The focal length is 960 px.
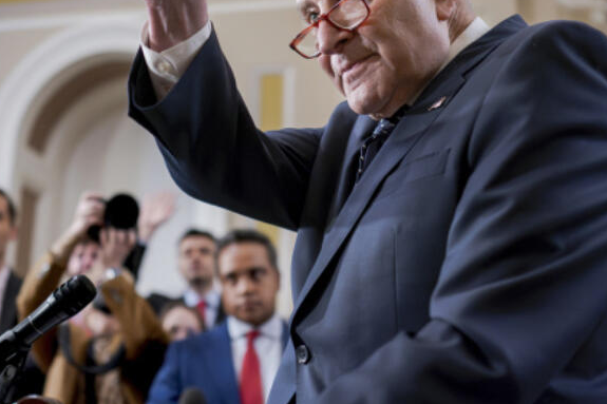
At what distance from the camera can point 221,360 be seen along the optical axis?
311 cm

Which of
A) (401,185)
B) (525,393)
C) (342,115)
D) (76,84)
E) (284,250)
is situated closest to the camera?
(525,393)

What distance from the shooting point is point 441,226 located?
100 cm

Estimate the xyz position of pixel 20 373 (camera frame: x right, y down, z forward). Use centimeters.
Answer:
(-31, 19, 105)

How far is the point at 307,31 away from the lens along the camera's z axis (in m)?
1.26

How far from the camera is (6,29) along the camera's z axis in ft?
24.7

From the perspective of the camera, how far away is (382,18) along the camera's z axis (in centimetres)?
119

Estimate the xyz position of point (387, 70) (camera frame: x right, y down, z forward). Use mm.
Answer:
(105, -165, 1206)

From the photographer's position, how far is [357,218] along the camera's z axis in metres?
1.09

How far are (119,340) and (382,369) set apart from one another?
8.46 feet

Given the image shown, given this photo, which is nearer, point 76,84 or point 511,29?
point 511,29

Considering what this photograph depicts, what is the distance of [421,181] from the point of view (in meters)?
1.04

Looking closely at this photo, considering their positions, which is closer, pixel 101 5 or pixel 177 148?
pixel 177 148

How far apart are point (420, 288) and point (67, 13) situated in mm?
6919

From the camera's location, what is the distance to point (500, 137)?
980 millimetres

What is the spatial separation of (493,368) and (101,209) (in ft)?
6.92

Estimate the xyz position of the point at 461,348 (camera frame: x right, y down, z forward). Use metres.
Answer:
(0.13, 0.12, 0.83)

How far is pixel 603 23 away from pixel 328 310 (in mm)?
6283

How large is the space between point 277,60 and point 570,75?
235 inches

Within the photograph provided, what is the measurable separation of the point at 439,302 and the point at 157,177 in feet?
24.0

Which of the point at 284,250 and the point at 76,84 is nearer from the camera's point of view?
the point at 284,250

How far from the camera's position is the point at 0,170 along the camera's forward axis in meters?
7.15

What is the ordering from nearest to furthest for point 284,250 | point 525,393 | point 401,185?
point 525,393 → point 401,185 → point 284,250
